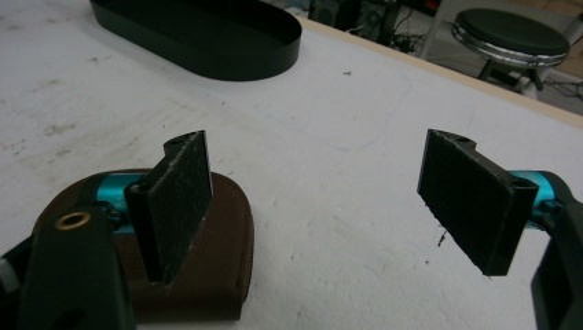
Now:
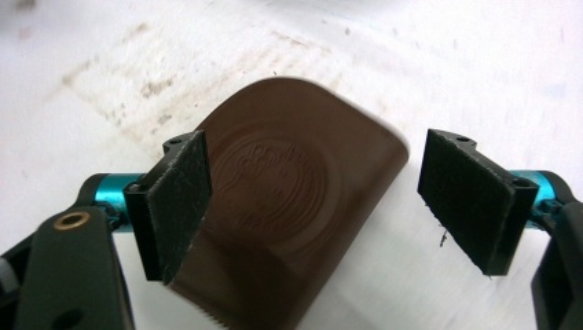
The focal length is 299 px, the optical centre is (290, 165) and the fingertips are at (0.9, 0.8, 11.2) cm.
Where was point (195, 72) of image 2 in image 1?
[98, 120]
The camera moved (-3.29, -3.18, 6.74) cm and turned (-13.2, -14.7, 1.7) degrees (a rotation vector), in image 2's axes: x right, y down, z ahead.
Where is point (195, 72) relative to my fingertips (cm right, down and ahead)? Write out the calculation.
Match in image 1: (98, 120)
Lens distortion: small, but there's too little parallax to triangulate reliably
Depth by eye ≈ 20.0 cm
Right of the camera = (x - centre x) · depth / focal length = (195 - 290) · 20.0 / 299 = -6.4 cm
Down from the camera = (y - centre y) · depth / focal length = (72 - 165) · 20.0 / 299 = -6.2 cm
From the fingertips = (right, down, depth) - fingertips = (-6.4, -6.2, 20.0) - (0.9, 0.8, 11.2) = (-7.3, -7.0, 8.8) cm
Between the fingers? no
